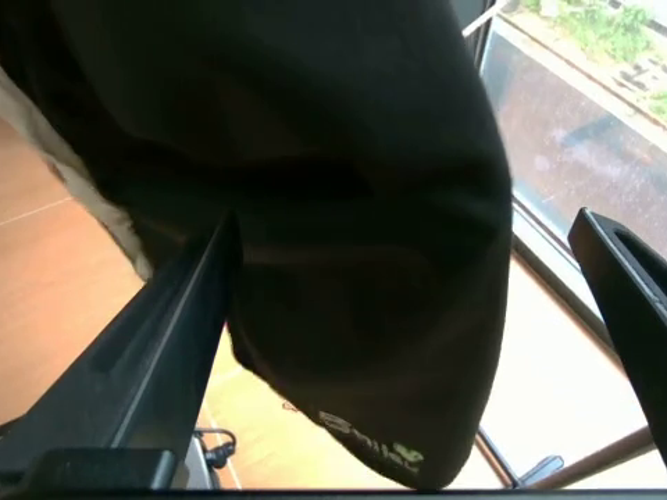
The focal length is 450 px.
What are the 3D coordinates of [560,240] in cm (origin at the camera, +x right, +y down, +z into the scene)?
(60.3, -2.4, 114.2)

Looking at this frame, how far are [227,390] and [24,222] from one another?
29.82 inches

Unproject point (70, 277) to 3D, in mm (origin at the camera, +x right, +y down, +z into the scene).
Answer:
(-664, 69, 1200)

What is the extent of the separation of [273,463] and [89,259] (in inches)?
27.93

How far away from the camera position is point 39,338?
1.116 meters

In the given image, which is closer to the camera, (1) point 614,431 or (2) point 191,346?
(2) point 191,346

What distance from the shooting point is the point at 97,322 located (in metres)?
1.133

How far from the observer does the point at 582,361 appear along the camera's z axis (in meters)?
1.015

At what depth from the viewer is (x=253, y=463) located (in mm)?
981

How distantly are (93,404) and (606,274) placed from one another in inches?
5.16

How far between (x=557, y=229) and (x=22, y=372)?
53.09 inches

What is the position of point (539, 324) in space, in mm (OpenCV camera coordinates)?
(515, 185, 1077)

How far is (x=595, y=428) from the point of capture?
37.16 inches

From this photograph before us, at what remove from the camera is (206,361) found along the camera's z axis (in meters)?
0.129

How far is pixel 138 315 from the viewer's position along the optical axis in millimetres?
111

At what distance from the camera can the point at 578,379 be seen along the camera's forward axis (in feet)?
3.276

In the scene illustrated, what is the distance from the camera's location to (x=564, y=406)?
978mm

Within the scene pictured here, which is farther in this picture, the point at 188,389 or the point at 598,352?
the point at 598,352

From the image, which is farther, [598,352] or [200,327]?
[598,352]

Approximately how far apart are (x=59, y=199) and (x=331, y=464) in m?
1.051

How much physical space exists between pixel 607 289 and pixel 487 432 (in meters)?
0.983
